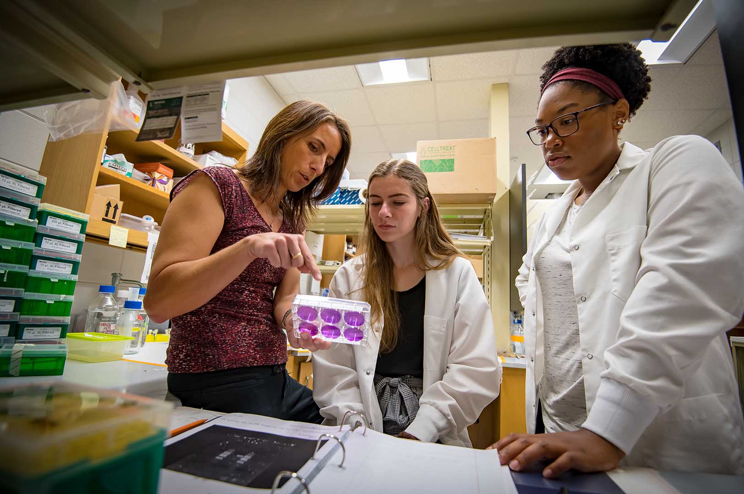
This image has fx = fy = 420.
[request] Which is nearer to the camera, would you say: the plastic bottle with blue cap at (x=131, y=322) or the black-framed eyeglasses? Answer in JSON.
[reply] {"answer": "black-framed eyeglasses"}
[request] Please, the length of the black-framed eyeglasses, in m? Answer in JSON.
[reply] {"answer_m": 0.168}
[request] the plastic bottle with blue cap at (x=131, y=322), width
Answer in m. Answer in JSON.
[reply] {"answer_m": 0.069}
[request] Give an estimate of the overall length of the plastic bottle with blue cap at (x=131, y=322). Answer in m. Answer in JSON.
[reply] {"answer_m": 0.186}
